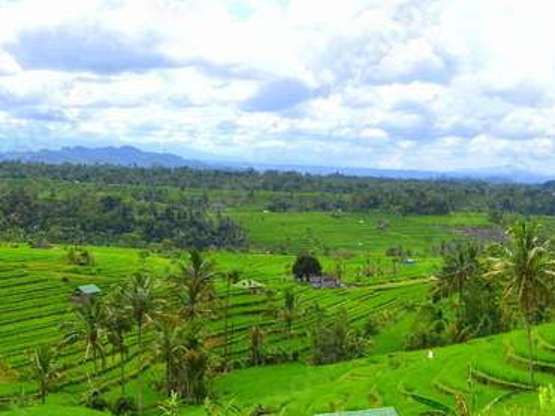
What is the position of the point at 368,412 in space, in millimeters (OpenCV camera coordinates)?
(3851, 8513, 30232)

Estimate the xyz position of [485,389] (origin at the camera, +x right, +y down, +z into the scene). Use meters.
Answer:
(11.72, 10.23, 40.39)

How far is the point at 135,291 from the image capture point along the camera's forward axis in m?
53.5

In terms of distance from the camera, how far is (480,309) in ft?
237

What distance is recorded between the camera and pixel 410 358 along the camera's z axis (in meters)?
58.3

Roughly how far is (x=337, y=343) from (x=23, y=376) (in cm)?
2937

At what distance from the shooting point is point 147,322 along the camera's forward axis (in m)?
59.0

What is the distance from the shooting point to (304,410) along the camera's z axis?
146 ft

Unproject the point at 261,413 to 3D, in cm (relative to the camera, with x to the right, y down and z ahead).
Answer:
(-93, 1318, 4692)

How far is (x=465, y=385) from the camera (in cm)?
4234

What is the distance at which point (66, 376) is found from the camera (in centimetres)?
7222

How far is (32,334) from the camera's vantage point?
79288 millimetres

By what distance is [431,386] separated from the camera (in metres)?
44.6

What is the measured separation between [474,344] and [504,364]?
1206 cm
